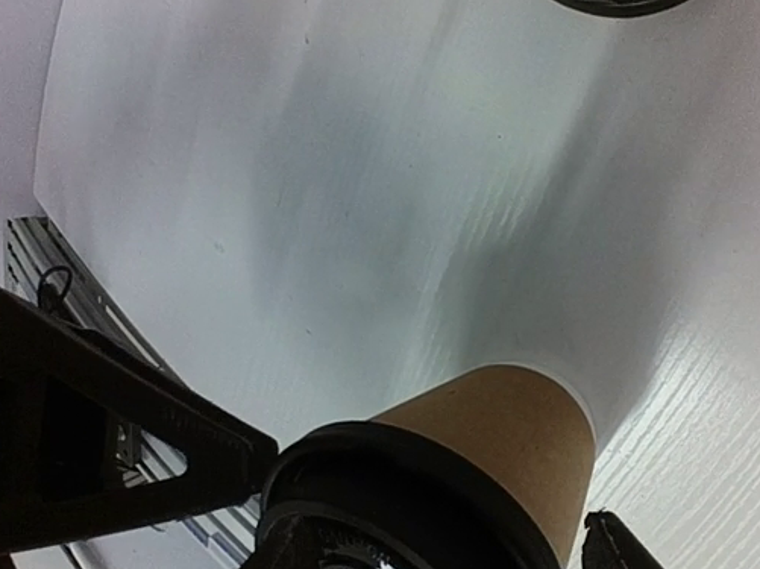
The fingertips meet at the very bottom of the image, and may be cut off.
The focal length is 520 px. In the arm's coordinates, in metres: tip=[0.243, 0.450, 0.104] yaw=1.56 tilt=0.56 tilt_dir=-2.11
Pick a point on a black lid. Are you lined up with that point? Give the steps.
Black lid: pixel (427, 548)
Where the gripper would land: (448, 545)
Offset right in the picture ≈ -0.004 m
Offset up in the picture ≈ -0.001 m
Picture right, in the arm's axes = (cos(yaw), sin(yaw)) = (cos(1.56), sin(1.56)) = (0.011, 1.000)
Picture up, in the arm's axes = (-sin(yaw), cos(yaw)) = (-1.000, 0.011)
Move = offset right * picture right + offset up * picture up = -0.004 * (0.011, 1.000) + (-0.001) * (-1.000, 0.011) = (0.001, -0.004) m
Goal = tip + move = (0.243, 0.450) + (0.001, -0.004) = (0.244, 0.446) m
Length of the move = sqrt(0.001^2 + (-0.004)^2) = 0.004 m
Lined up (within 0.02 m)? 0.004 < 0.02, so yes
